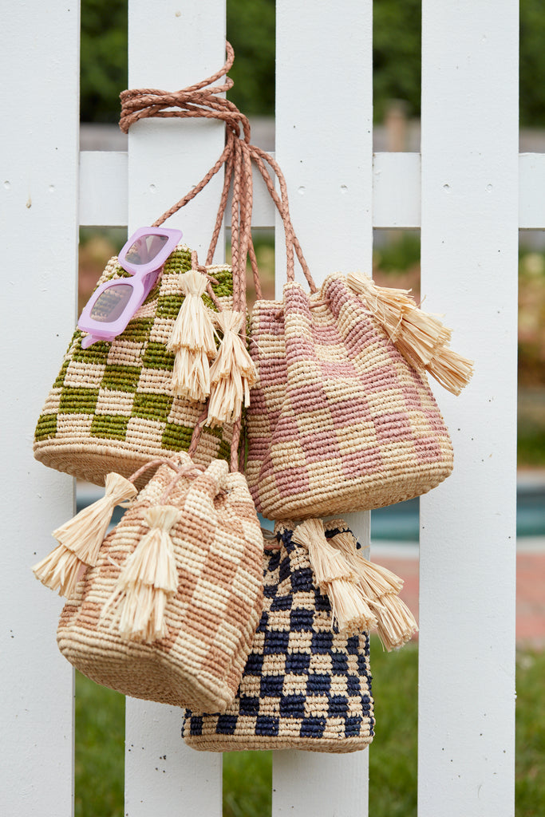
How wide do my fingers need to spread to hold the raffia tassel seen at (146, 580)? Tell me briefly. The width across the raffia tassel seen at (146, 580) works out to 53 mm.
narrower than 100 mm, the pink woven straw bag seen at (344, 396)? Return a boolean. false
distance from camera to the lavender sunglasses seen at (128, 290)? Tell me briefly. The z-distance from the camera to the lavender sunglasses seen at (128, 290) is 1252 mm.
